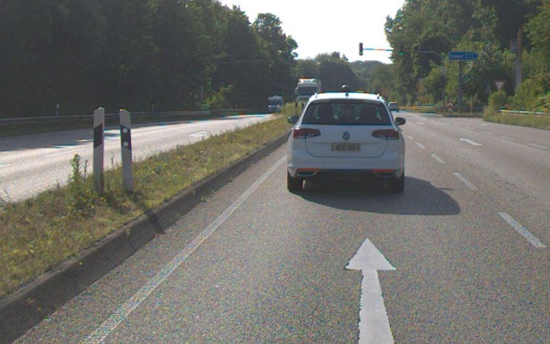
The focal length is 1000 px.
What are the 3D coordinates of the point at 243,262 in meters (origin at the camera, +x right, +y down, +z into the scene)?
(-0.28, 0.77, 9.18)

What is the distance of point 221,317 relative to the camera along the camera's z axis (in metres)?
7.00

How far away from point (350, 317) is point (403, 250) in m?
2.99

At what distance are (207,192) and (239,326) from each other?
8018 mm

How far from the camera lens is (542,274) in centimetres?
836

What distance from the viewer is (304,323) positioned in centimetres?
678

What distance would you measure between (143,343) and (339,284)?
2.25m

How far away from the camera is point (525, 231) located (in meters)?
11.0

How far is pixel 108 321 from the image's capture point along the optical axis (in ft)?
22.6

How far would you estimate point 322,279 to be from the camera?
8280 millimetres

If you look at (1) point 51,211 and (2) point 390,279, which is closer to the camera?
(2) point 390,279

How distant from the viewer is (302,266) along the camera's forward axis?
876 cm

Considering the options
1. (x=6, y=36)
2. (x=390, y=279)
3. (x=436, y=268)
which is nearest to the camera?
(x=390, y=279)

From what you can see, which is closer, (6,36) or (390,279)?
(390,279)

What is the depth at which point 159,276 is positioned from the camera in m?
8.49

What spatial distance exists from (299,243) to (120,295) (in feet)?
9.71

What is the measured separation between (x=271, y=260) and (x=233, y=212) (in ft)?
11.5

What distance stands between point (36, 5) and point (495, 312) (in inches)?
1877

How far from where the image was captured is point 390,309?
23.3ft

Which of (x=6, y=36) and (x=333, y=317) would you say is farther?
(x=6, y=36)

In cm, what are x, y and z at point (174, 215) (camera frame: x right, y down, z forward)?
(-116, 47, 1196)

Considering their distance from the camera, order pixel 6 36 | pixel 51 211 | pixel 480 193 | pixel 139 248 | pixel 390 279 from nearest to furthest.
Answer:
1. pixel 390 279
2. pixel 139 248
3. pixel 51 211
4. pixel 480 193
5. pixel 6 36

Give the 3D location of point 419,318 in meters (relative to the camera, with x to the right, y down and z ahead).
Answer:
(0.99, 0.96, 6.88)
